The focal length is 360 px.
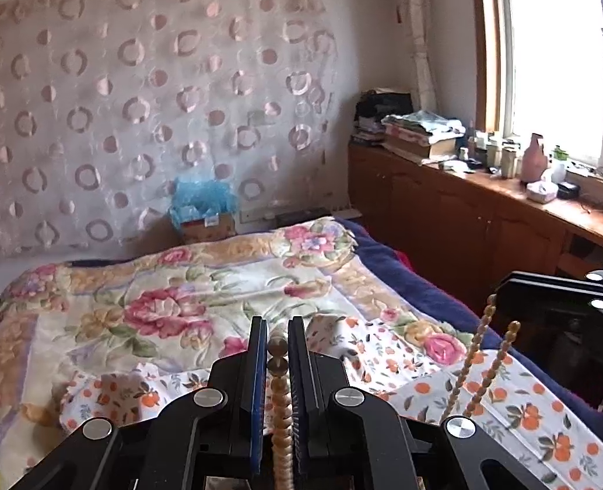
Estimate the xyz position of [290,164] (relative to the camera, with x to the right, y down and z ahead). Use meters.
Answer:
(-0.063, -0.487, 2.147)

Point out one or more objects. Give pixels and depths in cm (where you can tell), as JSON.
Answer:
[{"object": "floral quilt", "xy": [190, 296], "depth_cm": 112.6}, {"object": "orange-print cloth", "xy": [570, 442]}, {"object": "pearl necklace", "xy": [278, 401]}]

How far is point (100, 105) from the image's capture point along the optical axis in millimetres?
1574

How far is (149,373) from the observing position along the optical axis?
67.4cm

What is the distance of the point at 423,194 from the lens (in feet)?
5.794

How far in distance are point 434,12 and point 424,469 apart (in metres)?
2.371

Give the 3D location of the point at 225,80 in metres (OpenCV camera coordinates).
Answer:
(-0.411, -0.914, 1.820)

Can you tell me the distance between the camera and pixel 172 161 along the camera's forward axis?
6.209 feet

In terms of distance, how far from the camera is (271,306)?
1.085 metres

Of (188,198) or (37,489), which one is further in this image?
(188,198)

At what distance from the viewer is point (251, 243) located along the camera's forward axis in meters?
1.419

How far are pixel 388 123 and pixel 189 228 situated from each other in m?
1.217

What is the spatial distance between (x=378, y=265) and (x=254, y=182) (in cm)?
108.2

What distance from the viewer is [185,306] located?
3.523 ft

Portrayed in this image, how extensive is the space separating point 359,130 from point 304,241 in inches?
43.38

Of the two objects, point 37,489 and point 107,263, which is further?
point 107,263

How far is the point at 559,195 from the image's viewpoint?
1264 mm

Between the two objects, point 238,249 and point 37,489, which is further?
point 238,249
